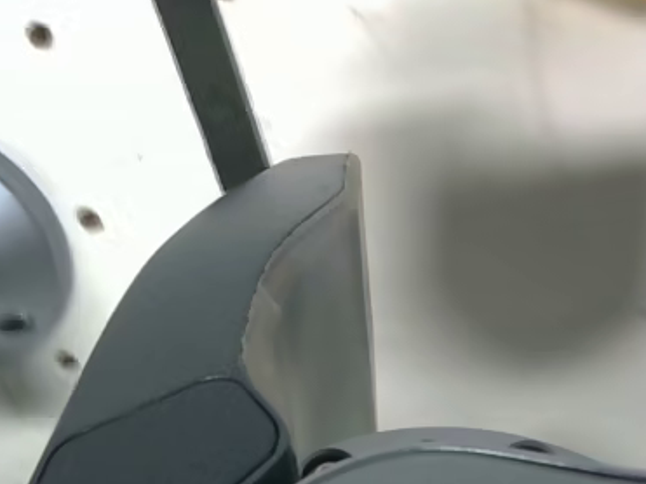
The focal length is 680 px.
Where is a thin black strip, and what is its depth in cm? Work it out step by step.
Pixel: (185, 4)
Edges: (183, 81), (235, 65)
Span in the image = sqrt((235 - 183)^2 + (81 - 65)^2) = 54 px
True span: about 1.8 cm
Distance = focal length * true span / span in the image = 680 * 1.8 / 54 = 22.7 cm
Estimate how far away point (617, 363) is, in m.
0.259
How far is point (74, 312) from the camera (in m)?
0.268
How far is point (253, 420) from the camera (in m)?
0.069
